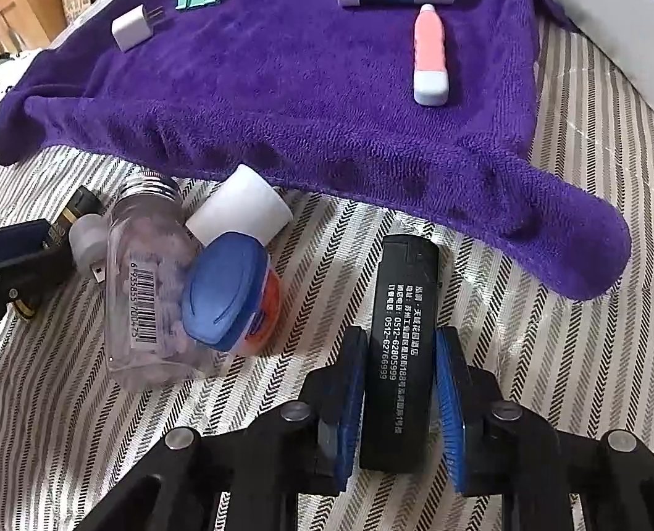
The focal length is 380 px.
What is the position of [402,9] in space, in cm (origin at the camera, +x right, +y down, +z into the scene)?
(4.1, -16.1, 19.8)

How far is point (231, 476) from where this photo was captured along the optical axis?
0.070 metres

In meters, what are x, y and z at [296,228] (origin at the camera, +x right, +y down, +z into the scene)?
(-0.012, -0.015, 0.151)

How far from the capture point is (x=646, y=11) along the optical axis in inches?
4.23

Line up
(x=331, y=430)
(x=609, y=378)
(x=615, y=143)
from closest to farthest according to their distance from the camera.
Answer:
(x=331, y=430) < (x=609, y=378) < (x=615, y=143)

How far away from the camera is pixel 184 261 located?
0.435 feet

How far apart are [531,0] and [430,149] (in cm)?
14.1

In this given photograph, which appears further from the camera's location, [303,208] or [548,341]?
[303,208]

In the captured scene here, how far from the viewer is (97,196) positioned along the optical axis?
184 mm

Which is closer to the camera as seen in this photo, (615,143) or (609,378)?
(609,378)

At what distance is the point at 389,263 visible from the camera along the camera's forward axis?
127 mm

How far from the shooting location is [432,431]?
11.2 centimetres

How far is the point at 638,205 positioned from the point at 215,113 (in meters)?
0.185

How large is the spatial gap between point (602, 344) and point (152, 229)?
17.1cm

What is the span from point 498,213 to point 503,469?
7.8cm

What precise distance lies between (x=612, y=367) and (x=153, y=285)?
16.3cm

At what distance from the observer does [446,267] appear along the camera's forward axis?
13.3 cm

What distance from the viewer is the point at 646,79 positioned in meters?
0.134

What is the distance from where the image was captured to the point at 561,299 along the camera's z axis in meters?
0.119

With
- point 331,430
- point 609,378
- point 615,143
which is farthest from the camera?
point 615,143

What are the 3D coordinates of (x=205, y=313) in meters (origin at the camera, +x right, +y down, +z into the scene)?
(-0.036, 0.014, 0.107)

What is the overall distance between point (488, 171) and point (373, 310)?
0.186 ft

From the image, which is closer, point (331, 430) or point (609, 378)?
point (331, 430)
